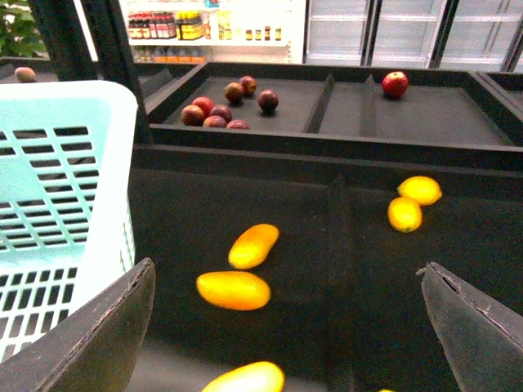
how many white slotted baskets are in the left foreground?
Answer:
There is one white slotted basket in the left foreground.
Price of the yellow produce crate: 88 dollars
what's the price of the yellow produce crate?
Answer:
88 dollars
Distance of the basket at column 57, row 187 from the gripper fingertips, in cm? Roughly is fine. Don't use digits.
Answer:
Thirty-one centimetres
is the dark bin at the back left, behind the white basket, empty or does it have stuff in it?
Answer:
It has stuff in it, a group of round reddish items.
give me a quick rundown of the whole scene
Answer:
Dark bins or trays hold scattered yellow oval items in front and round reddish items further back. A white slotted basket stands on the left, and grey gripper fingers come in from both sides. More containers are visible along the top.
